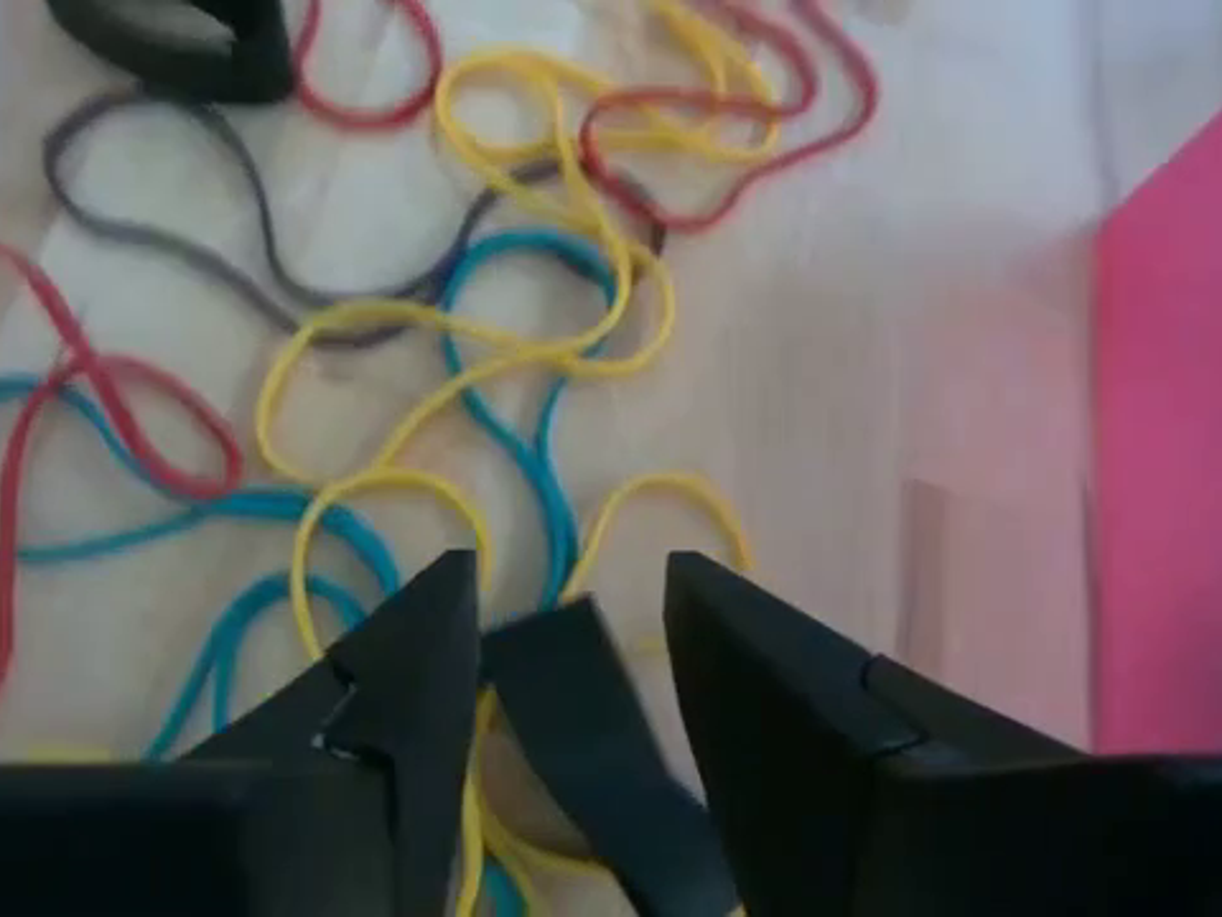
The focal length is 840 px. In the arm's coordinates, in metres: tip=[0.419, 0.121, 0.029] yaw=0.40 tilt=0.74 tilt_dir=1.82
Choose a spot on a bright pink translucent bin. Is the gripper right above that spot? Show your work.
Bright pink translucent bin: pixel (1215, 240)
Going straight down, the gripper lands at: (558, 625)
Error right in the picture ≈ 0.135 m
Error up in the picture ≈ 0.079 m
Picture right, in the arm's axes = (cos(yaw), sin(yaw)) = (cos(0.40), sin(0.40)) = (0.921, 0.389)
Picture up, in the arm's axes = (-sin(yaw), cos(yaw)) = (-0.389, 0.921)
Move = error right * picture right + error up * picture up = 0.135 * (0.921, 0.389) + 0.079 * (-0.389, 0.921) = (0.094, 0.125) m
New position = tip + move = (0.419, 0.121) + (0.094, 0.125) = (0.513, 0.246) m
Length of the move = sqrt(0.094^2 + 0.125^2) = 0.156 m
Lined up (within 0.02 m)? 0.156 >= 0.02, so no
